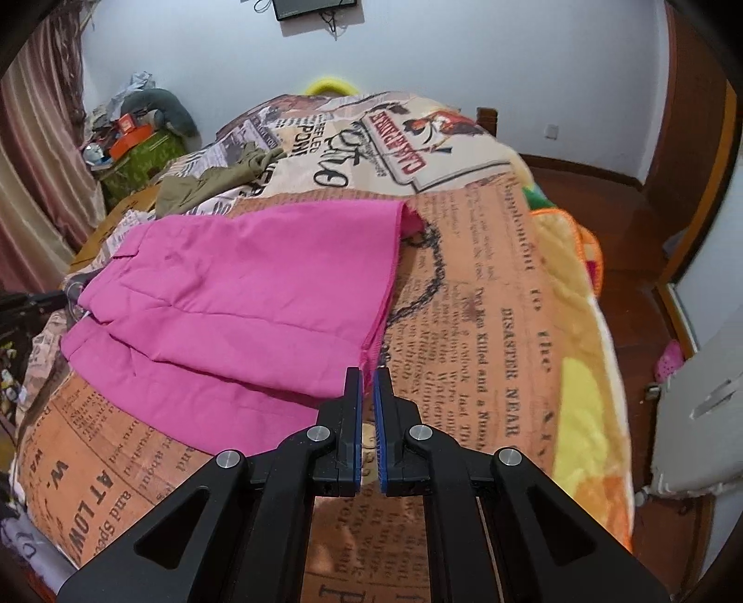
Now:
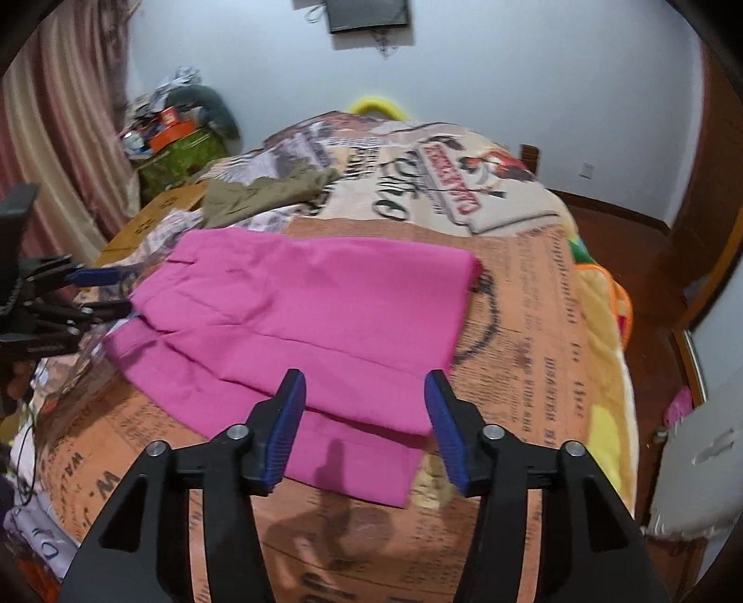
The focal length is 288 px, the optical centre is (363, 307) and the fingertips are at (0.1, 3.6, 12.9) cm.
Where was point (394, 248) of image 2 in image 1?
[323, 210]
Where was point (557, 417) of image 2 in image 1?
[520, 373]
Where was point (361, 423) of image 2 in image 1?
[280, 392]
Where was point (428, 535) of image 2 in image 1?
[357, 517]
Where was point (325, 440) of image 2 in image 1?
[243, 412]
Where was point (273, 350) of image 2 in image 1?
[201, 325]
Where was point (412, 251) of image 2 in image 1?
[340, 210]
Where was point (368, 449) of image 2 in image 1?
[287, 419]
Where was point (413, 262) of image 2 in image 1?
[339, 221]
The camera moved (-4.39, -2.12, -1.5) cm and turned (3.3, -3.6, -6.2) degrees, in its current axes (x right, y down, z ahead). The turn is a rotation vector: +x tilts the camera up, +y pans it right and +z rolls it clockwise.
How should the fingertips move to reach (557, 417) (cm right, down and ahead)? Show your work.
Match in image 1: (520, 373)
Lens distortion: too large to triangulate
Estimated depth ≈ 19.0 cm
Right of the camera ≈ 16.5 cm
Down from the camera ≈ 9.3 cm
From the fingertips = (right, down, depth) - fingertips = (16.5, 9.3, 19.0) - (0.1, 3.6, 12.9) = (16.4, 5.7, 6.1) cm
Between the fingers? no
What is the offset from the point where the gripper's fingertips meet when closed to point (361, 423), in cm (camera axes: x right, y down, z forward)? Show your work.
Match in image 1: (280, 392)
Lens distortion: small
Without the rotation = (280, 392) rotated by (-3.3, 3.6, 6.2) degrees = (288, 400)
Parallax in x = 288 - 361 = -73 px
Pixels from centre = 288 - 363 = -75 px
Depth = (focal length × move right - pixels from centre × move ahead) / parallax = (288 × (-4.39) - (-75) × (-1.5)) / (-73) = (-1264.32 - 112.5) / (-73) = -1376.82 / (-73) = 18.9 cm
Right of the camera ≈ -0.1 cm
Down from the camera ≈ 8.0 cm
From the fingertips = (right, down, depth) - fingertips = (-0.1, 8.0, 18.9) - (0.1, 3.6, 12.9) = (-0.2, 4.4, 6.0) cm
Between the fingers? no
